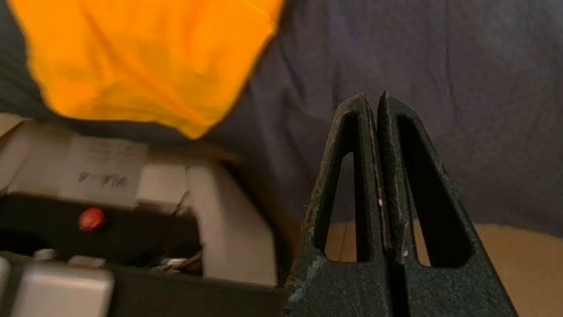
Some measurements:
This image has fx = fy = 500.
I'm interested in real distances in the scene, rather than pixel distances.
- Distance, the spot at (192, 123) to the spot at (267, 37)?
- 11.5 centimeters
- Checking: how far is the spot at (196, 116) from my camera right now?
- 38.7 centimeters
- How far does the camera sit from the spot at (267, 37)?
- 32.0 centimeters
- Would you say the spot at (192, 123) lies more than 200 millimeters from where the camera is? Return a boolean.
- true
